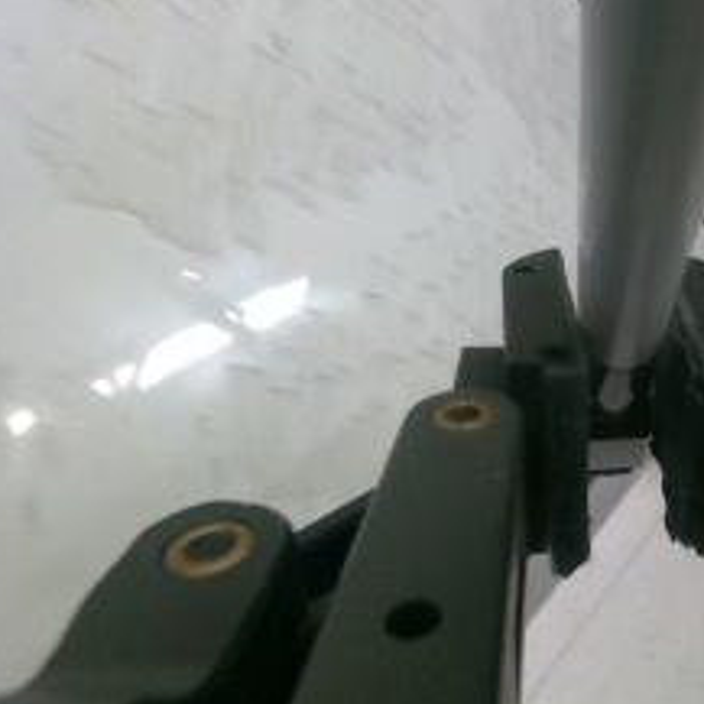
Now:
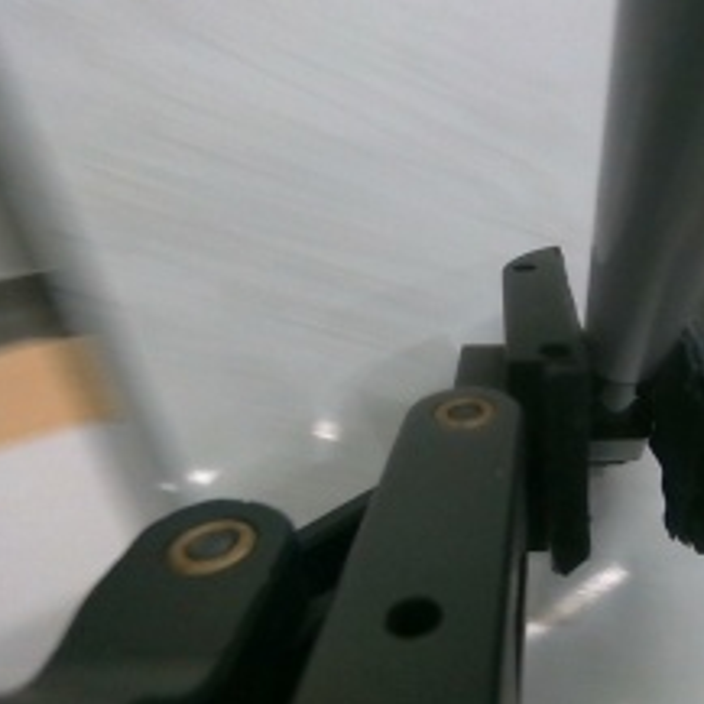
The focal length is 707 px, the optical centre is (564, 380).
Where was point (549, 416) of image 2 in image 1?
on the gripper
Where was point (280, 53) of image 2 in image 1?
out of view
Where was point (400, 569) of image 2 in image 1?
on the gripper
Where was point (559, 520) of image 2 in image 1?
on the gripper
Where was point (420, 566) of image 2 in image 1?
on the gripper
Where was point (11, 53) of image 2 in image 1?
out of view
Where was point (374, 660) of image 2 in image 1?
on the gripper
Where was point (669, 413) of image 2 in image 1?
on the gripper
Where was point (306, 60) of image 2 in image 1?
out of view
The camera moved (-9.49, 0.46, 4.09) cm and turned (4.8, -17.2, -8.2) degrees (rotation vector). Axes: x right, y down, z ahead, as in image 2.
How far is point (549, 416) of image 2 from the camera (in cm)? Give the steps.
In image 1: it moves with the camera, so can't triangulate
Estimated depth ≈ 8.5 cm
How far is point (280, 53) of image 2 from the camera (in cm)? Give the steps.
In image 1: out of view, so can't triangulate
Estimated depth ≈ 11.5 cm
